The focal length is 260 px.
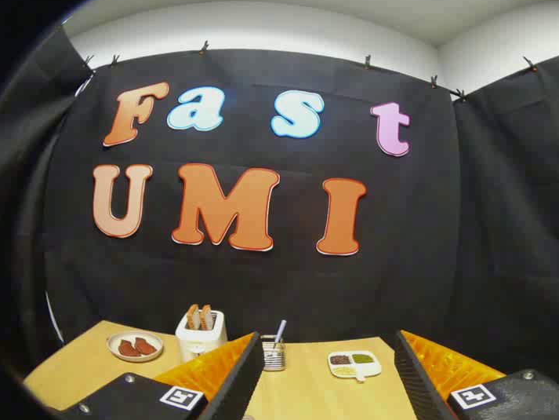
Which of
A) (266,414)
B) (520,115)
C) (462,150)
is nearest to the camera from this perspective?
(266,414)

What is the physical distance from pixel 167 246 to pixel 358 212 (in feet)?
2.265

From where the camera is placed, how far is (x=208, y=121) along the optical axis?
0.890 metres

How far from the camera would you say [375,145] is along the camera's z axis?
905 mm

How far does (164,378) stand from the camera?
0.263ft

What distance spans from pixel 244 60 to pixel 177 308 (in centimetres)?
115.5

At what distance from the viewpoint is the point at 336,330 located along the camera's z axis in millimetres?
821

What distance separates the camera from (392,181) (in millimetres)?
890

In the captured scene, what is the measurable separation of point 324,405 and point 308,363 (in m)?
0.223

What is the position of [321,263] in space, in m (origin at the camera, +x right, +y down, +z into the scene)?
(0.140, 0.207, 0.845)

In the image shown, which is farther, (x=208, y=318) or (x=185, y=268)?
(x=185, y=268)

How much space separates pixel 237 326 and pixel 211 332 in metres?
0.273

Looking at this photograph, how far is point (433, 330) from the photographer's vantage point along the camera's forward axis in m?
0.820

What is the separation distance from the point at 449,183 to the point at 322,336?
880mm

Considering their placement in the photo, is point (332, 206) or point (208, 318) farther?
point (332, 206)

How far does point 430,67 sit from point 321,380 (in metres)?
1.875

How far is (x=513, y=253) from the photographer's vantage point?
62.6 cm

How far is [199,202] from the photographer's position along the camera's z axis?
2.790 feet

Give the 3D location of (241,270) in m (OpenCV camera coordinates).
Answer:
(-0.132, 0.227, 0.835)

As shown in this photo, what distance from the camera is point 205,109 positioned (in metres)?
0.896

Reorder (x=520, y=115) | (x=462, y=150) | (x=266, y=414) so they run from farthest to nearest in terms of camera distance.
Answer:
(x=462, y=150) → (x=520, y=115) → (x=266, y=414)

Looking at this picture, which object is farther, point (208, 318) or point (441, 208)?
point (441, 208)

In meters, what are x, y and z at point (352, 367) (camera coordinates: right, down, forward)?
(0.186, 0.519, 0.585)
